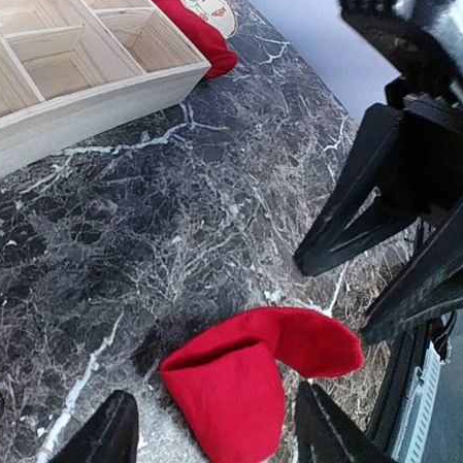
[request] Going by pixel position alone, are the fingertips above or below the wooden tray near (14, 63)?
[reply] Below.
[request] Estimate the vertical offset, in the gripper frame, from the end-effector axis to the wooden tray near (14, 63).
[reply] 0.097 m up.
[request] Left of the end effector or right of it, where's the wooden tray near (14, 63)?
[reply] Left.
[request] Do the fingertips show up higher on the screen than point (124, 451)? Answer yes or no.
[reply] Yes.
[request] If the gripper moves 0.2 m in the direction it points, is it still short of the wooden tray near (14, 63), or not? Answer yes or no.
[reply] No.
